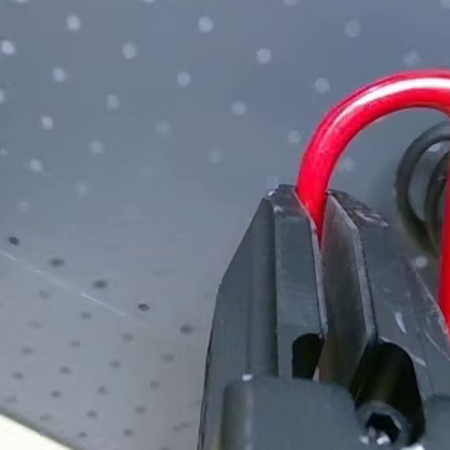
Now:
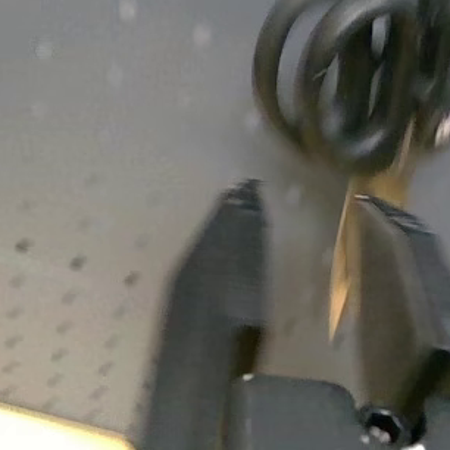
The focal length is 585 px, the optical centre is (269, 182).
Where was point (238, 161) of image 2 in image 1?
hidden
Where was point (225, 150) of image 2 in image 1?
hidden
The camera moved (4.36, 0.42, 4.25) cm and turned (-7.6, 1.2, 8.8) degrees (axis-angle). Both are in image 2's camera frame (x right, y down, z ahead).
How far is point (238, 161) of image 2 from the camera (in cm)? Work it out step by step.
In image 1: hidden, so can't triangulate
Depth: about 19.7 cm
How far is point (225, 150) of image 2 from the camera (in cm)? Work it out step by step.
In image 1: hidden, so can't triangulate
Depth: about 19.5 cm
